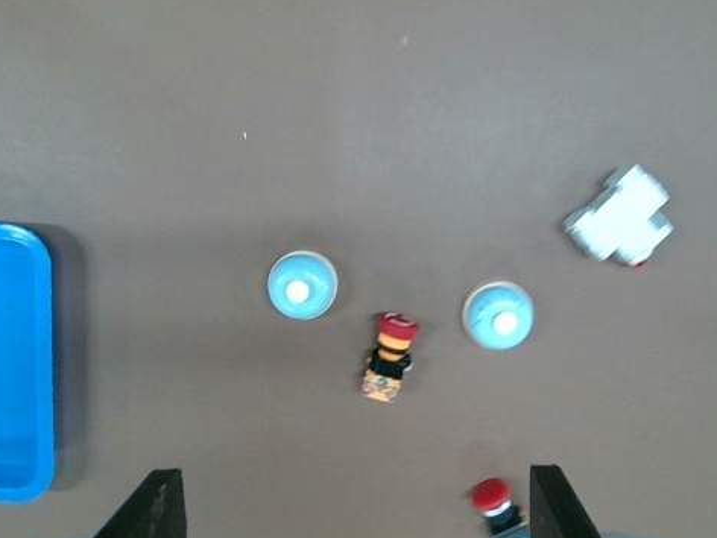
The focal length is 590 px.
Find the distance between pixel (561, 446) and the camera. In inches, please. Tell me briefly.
About 22.4 inches from the camera.
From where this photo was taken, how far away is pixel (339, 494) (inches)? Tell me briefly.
It's about 23.1 inches away.
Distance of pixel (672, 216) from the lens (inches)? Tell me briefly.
It's roughly 20.9 inches from the lens.
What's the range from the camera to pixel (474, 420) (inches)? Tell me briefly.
Its depth is about 22.4 inches.
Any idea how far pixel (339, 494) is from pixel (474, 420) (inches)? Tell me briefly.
roughly 6.1 inches
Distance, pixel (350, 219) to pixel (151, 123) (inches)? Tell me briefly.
They're about 7.9 inches apart.
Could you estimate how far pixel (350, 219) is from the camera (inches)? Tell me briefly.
Its depth is about 21.6 inches.
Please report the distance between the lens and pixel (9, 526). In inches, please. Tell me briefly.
The camera is 24.1 inches from pixel (9, 526).
